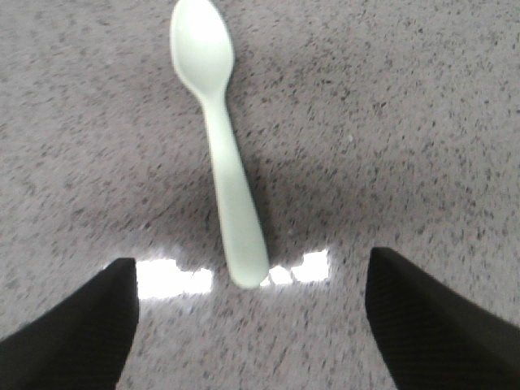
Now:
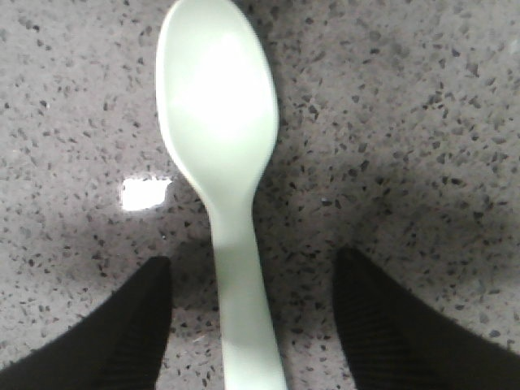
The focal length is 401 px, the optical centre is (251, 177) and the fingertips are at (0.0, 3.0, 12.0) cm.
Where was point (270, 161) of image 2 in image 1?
[232, 72]
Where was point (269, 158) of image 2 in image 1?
[232, 68]
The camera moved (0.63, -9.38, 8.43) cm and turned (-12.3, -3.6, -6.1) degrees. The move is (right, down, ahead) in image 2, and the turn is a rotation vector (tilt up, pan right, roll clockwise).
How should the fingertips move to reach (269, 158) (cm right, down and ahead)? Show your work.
Match in image 1: (232, 68)
Lens distortion: small
Corrected for the turn = (232, 68) rotated by (12.3, 3.6, 6.1) degrees = (274, -32)
Disparity in y = -32 - 158 = -190 px
Pixels from centre = -32 - 177 = -209 px
Depth = (focal length * move down - pixels from centre * move ahead) / disparity = (401 * (-9.38) - (-209) * 8.43) / (-190) = (-3761.38 - (-1761.87)) / (-190) = -1999.51 / (-190) = 10.5 cm
Right of the camera = (x - centre x) * depth / focal length = (269 - 251) * 10.5 / 401 = 0.5 cm
Down from the camera = (y - centre y) * depth / focal length = (158 - 177) * 10.5 / 401 = -0.5 cm
From the fingertips = (right, down, depth) - fingertips = (0.5, -0.5, 10.5) - (0.0, 3.0, 12.0) = (0.5, -3.5, -1.5) cm
Between the fingers? no
